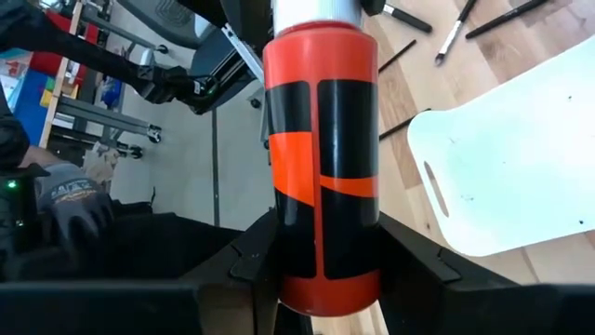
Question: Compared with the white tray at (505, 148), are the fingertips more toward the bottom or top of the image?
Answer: bottom

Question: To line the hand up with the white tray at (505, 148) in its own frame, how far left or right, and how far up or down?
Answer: 20.0 centimetres to the right / 3.2 centimetres down

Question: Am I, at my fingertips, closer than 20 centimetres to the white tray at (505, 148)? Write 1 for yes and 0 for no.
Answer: 0

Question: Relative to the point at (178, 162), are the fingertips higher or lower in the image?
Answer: lower

